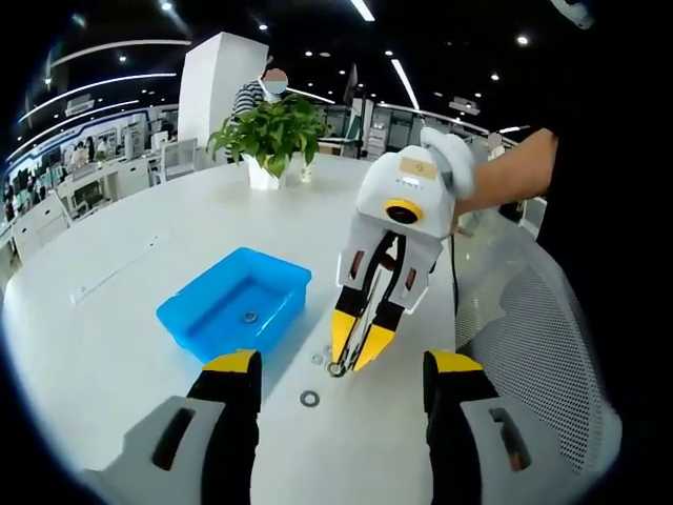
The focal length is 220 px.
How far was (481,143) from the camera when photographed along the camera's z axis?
14.698 ft

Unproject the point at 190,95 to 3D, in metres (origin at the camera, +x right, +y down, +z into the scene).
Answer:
(-2.260, -2.387, 2.119)

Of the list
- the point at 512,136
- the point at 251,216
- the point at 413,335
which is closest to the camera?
the point at 413,335

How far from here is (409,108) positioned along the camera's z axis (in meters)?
4.947

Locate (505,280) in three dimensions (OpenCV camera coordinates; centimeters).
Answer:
(26.0, 4.3, 27.9)

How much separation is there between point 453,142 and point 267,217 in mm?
484

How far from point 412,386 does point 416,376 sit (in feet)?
0.053

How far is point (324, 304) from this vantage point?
305mm

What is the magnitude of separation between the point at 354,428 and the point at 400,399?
0.193 feet

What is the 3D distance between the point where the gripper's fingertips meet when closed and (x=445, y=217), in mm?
111

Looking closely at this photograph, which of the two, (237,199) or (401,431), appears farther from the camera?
(237,199)

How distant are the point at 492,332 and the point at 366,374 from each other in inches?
7.38

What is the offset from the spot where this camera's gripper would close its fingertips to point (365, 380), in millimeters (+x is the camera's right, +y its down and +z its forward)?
(23, 78, 95)

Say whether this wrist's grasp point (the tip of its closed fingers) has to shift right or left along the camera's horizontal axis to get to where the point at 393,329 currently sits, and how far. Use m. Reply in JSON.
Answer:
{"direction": "right", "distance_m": 0.040}

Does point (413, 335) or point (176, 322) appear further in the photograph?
point (413, 335)

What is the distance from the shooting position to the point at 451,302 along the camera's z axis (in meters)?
0.339

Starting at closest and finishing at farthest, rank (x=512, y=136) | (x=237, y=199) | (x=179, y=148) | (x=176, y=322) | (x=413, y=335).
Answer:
1. (x=176, y=322)
2. (x=413, y=335)
3. (x=237, y=199)
4. (x=179, y=148)
5. (x=512, y=136)

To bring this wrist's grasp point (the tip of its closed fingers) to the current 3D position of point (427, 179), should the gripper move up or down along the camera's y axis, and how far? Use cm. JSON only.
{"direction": "up", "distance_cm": 10.5}

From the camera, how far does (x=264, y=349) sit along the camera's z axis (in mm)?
211

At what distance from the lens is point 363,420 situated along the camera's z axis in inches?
6.70

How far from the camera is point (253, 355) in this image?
0.324 ft

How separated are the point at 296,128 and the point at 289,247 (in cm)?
41.3

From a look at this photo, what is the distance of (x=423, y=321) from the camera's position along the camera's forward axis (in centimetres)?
29.5

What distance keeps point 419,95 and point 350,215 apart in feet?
19.703

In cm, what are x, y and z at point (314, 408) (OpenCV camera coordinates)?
(-2.5, 15.0, 17.6)

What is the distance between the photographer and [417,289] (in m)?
0.178
